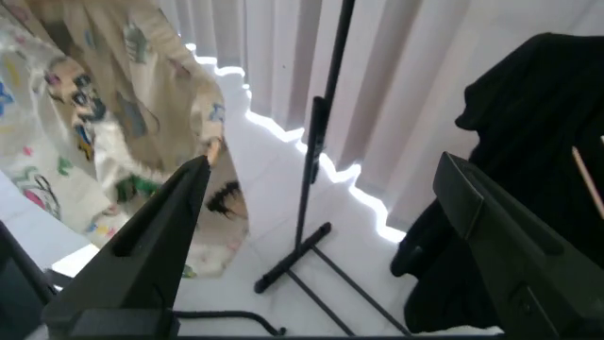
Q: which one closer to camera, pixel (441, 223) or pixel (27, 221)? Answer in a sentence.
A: The closer one is pixel (441, 223).
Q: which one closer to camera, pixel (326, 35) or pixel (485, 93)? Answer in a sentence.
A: The closer one is pixel (485, 93).
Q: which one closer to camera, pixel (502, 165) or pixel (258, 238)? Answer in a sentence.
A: The closer one is pixel (502, 165).
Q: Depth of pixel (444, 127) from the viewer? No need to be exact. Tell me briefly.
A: Approximately 939 millimeters.
